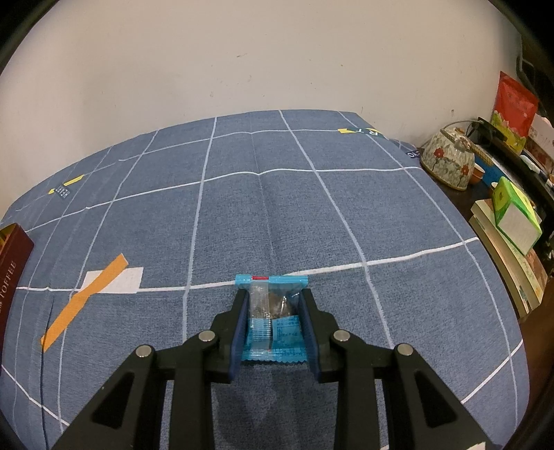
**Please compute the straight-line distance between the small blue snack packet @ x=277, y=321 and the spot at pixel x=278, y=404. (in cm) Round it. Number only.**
5

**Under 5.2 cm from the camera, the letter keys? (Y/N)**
Letter keys not found

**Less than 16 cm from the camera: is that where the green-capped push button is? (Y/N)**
No green-capped push button in this image

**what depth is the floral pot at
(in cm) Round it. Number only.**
30

